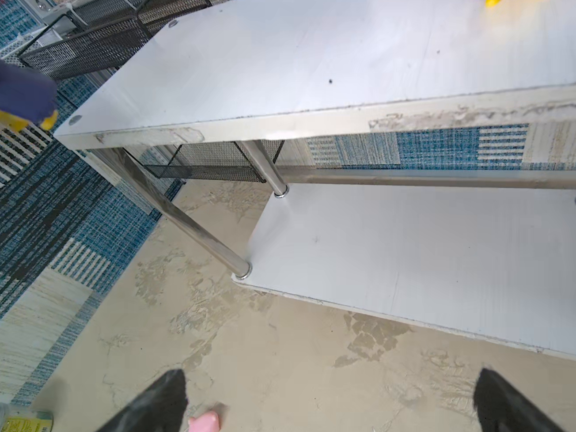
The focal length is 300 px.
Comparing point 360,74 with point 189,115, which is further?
point 189,115

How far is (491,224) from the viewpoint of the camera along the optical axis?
0.35 meters

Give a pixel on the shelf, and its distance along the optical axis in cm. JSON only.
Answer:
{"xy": [325, 51], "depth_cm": 18.5}

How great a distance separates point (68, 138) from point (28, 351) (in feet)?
2.03

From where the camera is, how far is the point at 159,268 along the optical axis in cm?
70.6

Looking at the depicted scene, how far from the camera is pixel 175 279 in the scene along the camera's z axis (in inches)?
26.07

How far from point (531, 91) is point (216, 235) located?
2.107ft

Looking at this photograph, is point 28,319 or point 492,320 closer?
point 492,320

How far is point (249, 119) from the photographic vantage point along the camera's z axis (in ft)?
0.58

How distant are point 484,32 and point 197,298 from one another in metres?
0.59

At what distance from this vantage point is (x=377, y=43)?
16.5 cm

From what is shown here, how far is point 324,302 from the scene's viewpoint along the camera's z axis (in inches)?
16.13

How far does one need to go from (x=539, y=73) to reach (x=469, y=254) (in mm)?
295

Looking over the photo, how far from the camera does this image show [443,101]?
120mm

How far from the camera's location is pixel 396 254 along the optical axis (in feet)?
1.29

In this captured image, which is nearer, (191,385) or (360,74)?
(360,74)

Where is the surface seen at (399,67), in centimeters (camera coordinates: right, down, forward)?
(5.6, -6.9, 14.3)

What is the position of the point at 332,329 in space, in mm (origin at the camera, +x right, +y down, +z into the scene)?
(69, 161, 445)
